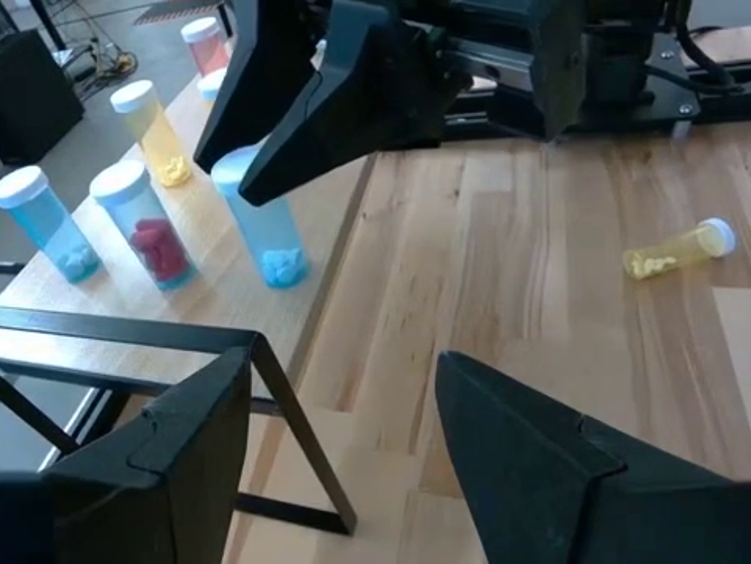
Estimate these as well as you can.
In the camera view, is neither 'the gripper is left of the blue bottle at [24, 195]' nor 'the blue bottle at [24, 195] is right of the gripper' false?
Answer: no
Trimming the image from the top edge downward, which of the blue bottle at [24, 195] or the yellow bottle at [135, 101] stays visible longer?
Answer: the blue bottle
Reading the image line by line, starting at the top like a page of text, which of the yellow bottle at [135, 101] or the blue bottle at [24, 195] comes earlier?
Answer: the yellow bottle
